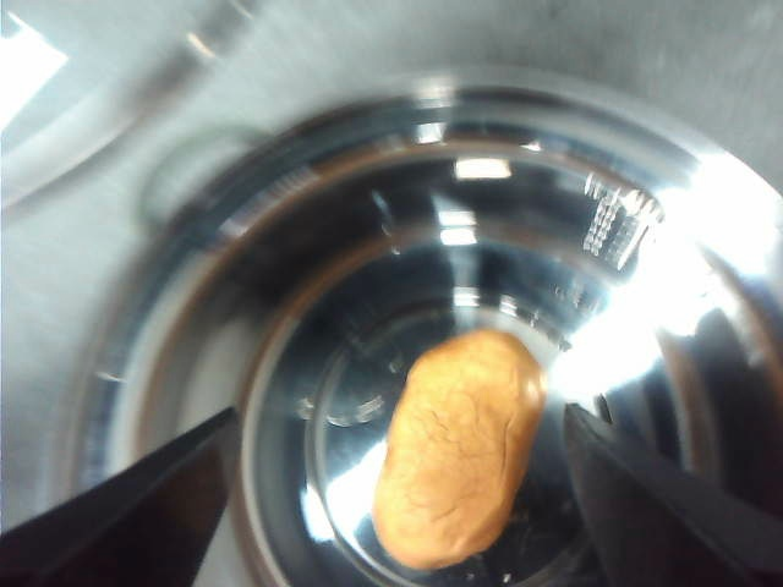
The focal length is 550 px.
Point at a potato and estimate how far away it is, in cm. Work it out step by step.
Pixel: (458, 446)
Opposite edges: (388, 430), (526, 468)
Span in pixels = √((526 − 388)² + (468 − 430)²) = 143 px
Physical span ≈ 5.0 cm
Distance from the camera = focal length × physical span ÷ span in pixels = 550 × 5.0 ÷ 143 = 19.2 cm
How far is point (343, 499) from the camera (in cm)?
24.9
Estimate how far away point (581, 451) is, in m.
0.114
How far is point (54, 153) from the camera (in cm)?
39.1
